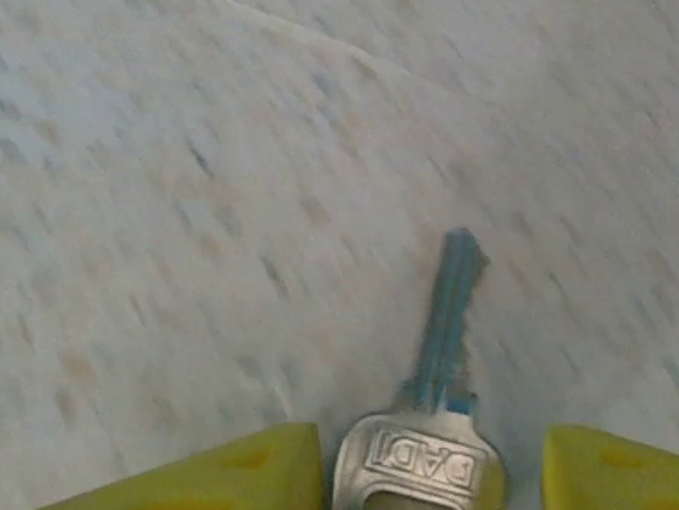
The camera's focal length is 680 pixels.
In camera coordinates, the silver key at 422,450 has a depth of 10.3 cm.
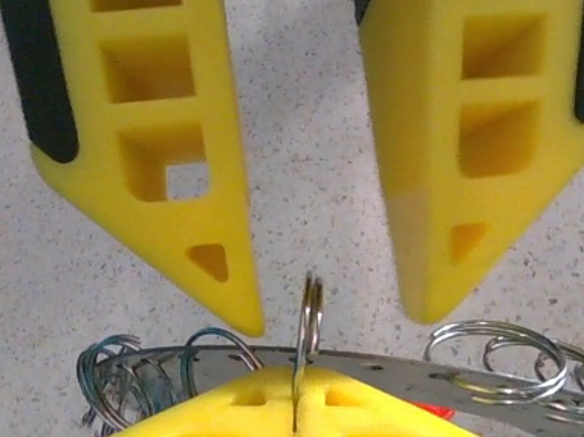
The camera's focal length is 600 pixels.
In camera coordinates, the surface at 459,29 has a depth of 7.0 cm.
